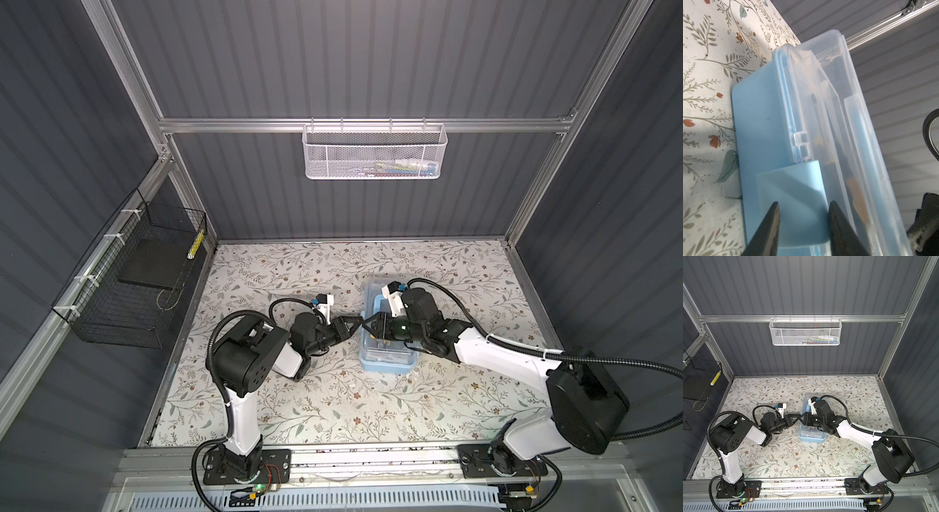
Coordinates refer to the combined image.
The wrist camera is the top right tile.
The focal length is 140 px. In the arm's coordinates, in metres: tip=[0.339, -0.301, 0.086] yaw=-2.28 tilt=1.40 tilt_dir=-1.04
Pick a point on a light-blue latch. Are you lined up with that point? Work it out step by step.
Light-blue latch: at (798, 184)
Going straight down, the gripper lands at: (802, 211)
Offset right in the image: about -0.011 m
Offset up in the image: about 0.013 m
Image right, in the arm's axes = (cos(yaw), sin(yaw)) = (cos(-2.28), sin(-2.28)) = (-0.651, -0.759)
Image up, in the arm's axes = (-sin(yaw), cos(yaw)) = (0.759, -0.651)
Move = offset right * image right + offset up * image up = -0.011 * (-0.651, -0.759) + 0.013 * (0.759, -0.651) = (0.017, 0.000) m
Goal = tip + move = (0.339, -0.301) + (0.017, 0.000) = (0.356, -0.301) m
Length of the move = sqrt(0.017^2 + 0.000^2) = 0.017 m
Lined up (within 0.02 m)? 0.017 < 0.02, so yes
